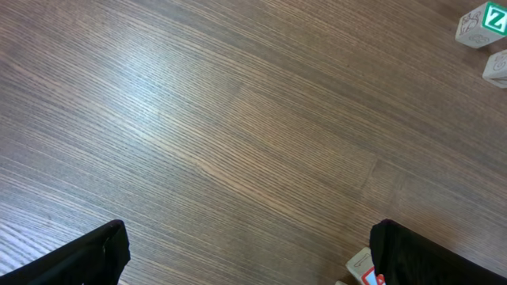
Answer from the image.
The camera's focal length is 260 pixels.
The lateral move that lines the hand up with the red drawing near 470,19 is 23.7 cm to the right.
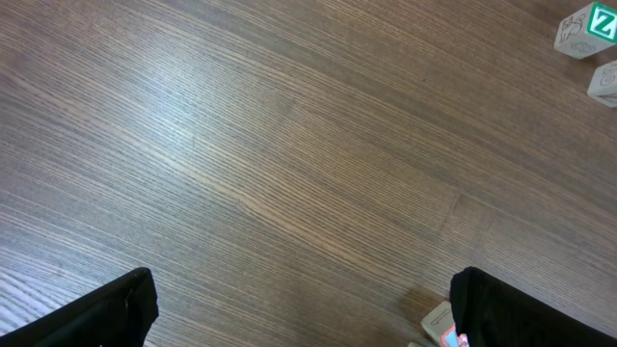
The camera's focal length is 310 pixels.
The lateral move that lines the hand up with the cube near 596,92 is 26.4 cm to the right.
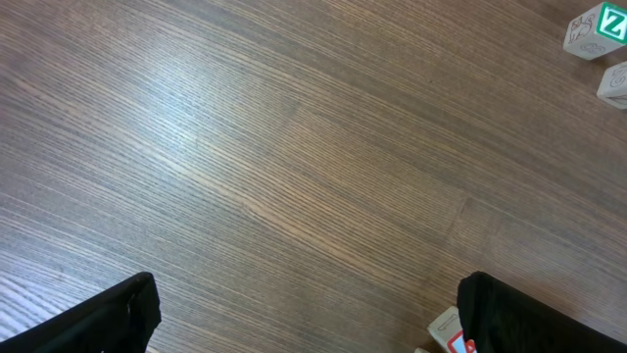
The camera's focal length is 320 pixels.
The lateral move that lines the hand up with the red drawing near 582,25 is 23.6 cm to the right.
